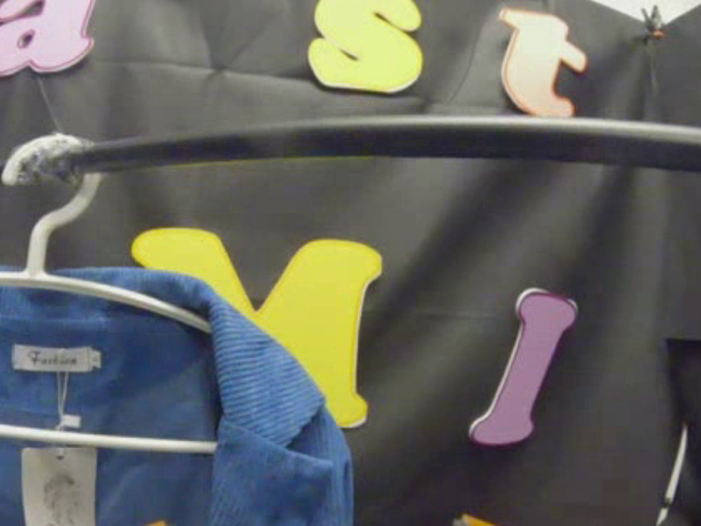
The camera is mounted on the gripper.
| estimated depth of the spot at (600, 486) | 80.4 cm. |
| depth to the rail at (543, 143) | 17.0 cm. |
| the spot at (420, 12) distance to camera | 87.7 cm. |
